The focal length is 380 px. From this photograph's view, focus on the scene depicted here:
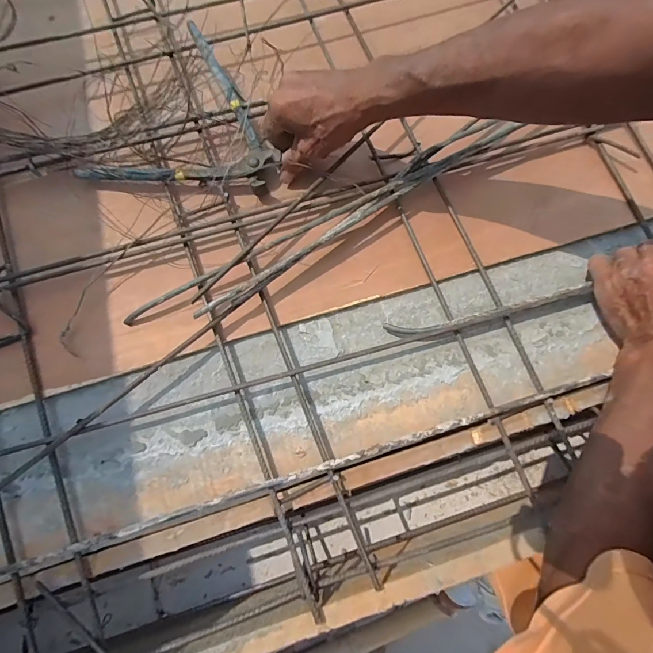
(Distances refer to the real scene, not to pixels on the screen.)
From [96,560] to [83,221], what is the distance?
1.074 feet

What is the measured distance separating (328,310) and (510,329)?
17.8 centimetres

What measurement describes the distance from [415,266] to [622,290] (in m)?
0.184

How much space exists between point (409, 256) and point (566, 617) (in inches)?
11.58

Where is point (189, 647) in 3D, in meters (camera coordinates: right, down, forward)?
(-0.111, 0.261, 0.318)

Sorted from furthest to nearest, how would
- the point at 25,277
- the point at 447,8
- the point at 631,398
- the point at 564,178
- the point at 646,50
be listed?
1. the point at 447,8
2. the point at 564,178
3. the point at 25,277
4. the point at 631,398
5. the point at 646,50

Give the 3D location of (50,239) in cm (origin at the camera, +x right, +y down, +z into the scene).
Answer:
(-29.1, -9.2, 39.7)

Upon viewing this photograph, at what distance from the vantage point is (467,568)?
1.066 feet

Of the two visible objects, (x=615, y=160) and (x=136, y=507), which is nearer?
(x=136, y=507)

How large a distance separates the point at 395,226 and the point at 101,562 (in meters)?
0.413

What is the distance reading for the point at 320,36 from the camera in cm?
47.6

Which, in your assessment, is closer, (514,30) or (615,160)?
(514,30)

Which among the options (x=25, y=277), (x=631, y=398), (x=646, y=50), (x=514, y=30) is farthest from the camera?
(x=25, y=277)

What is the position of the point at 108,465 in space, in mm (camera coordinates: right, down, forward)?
(-197, 125, 348)

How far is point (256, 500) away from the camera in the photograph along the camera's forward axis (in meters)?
0.341

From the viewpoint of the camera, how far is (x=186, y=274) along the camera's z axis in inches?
15.32

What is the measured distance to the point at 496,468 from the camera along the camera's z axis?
0.462m

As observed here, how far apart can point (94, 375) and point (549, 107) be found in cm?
44.3

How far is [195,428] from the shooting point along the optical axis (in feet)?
1.166

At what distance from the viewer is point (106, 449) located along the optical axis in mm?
352

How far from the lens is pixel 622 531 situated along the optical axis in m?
0.263

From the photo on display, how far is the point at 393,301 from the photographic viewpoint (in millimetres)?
386

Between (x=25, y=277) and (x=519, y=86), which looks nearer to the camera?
(x=519, y=86)
